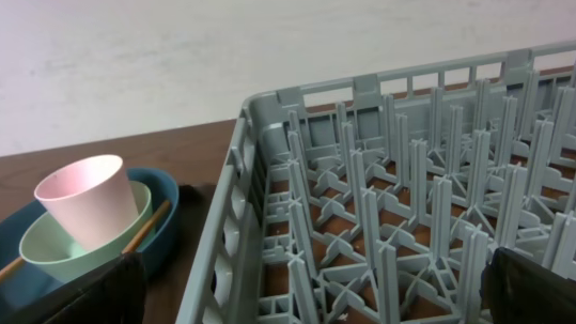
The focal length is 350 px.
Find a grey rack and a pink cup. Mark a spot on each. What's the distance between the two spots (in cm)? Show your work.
Grey rack: at (414, 187), depth ≈ 31.9 cm
Pink cup: at (83, 193), depth ≈ 30.3 cm
Offset across the image ≈ 29.5 cm
Depth offset = 31.9 − 30.3 = 1.6 cm
Distance = √(offset across the image² + depth offset²) = √(29.5² + 1.6²) = 29.5 cm
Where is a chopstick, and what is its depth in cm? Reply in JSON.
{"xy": [3, 274], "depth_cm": 29.7}
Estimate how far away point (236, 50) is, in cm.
57.4
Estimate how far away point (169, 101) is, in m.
0.613
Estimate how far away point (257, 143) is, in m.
0.407
